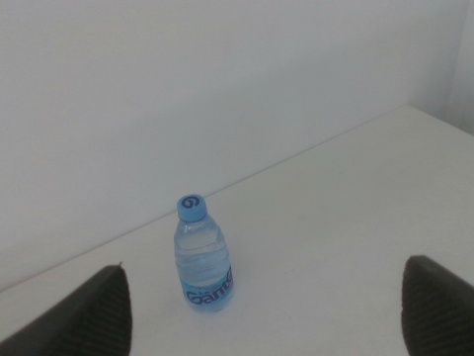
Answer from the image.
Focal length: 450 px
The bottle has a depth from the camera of 499 millimeters.
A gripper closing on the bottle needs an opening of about 60 millimeters.
